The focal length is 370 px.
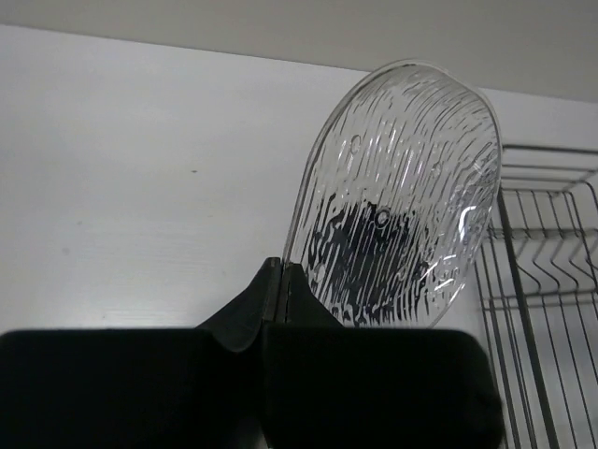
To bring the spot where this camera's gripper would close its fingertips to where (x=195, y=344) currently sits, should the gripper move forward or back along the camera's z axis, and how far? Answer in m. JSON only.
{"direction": "back", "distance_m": 0.111}

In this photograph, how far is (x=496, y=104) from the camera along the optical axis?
2.008ft

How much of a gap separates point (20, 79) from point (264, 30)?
29.9cm

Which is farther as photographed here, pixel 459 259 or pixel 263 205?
pixel 263 205

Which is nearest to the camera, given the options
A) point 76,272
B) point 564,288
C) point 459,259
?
point 459,259

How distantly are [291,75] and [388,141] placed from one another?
1.290 feet

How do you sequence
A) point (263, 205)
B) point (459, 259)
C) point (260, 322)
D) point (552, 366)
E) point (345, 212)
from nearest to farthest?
1. point (260, 322)
2. point (345, 212)
3. point (459, 259)
4. point (263, 205)
5. point (552, 366)

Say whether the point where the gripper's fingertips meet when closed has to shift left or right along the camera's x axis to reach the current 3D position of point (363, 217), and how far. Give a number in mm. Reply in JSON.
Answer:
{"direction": "right", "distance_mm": 37}

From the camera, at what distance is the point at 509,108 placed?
618mm

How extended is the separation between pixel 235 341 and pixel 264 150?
433mm

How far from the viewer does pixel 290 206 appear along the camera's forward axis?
0.470 meters

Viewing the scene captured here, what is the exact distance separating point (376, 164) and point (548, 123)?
624 mm

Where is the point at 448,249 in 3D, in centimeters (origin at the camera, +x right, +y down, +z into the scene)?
(8.6, 1.2, 21.0)

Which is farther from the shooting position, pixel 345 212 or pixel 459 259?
pixel 459 259

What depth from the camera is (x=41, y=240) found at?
15.25 inches

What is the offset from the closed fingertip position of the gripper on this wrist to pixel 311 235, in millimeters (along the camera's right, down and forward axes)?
(12, -13, 17)

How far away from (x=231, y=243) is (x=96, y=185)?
16.6cm

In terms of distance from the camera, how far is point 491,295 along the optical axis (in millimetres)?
506

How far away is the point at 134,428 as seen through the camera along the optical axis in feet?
0.094

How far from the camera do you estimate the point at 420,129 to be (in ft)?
0.610

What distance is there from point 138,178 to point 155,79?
139 mm

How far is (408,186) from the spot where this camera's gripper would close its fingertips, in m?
0.084

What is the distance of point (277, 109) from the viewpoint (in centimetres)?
50.4

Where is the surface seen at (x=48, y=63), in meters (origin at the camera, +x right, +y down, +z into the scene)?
(-0.305, -0.200, 0.441)

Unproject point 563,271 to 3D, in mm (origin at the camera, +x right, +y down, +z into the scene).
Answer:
(402, 66, 551)

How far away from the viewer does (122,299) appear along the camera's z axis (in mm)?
392
